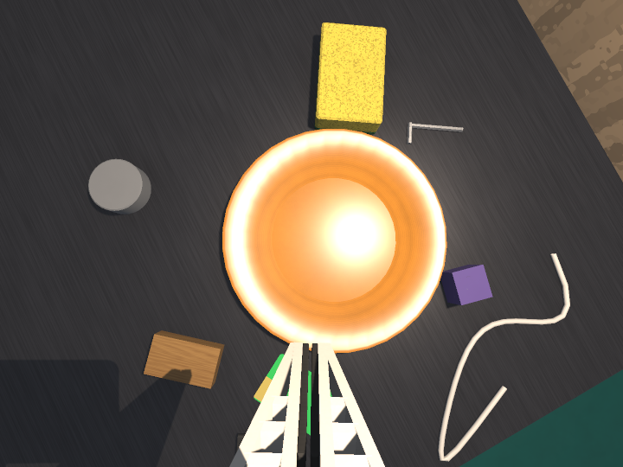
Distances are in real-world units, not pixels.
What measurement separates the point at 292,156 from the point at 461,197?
19.6cm

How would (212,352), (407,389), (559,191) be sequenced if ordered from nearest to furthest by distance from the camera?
(212,352), (407,389), (559,191)

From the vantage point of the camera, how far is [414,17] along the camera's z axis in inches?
17.22

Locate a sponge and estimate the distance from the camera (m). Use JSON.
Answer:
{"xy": [350, 78], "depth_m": 0.390}

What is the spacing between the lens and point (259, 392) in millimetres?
389

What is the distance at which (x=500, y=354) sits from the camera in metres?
0.406

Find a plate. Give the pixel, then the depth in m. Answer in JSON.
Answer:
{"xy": [334, 239], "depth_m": 0.404}

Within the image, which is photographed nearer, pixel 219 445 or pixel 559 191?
pixel 219 445

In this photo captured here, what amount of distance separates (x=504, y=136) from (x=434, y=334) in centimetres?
24.0

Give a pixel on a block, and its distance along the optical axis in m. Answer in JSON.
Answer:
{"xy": [183, 359], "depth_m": 0.368}

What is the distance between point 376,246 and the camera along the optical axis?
0.406m

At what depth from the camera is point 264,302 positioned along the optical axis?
0.383 metres

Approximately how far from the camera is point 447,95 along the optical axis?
0.430 meters

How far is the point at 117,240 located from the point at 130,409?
17.4 cm

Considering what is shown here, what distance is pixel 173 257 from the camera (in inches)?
15.67

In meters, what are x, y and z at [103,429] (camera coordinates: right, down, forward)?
(-0.211, 0.199, 0.379)

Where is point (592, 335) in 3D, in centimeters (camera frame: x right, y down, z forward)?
(31.1, 11.3, 41.3)

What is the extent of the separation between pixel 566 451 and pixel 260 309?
1.282 m

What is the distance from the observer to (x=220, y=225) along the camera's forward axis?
15.89 inches

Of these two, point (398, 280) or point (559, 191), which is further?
point (559, 191)

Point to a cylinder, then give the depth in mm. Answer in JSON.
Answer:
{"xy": [119, 187], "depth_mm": 376}

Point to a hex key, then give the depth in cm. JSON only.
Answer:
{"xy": [430, 127], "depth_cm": 42.1}
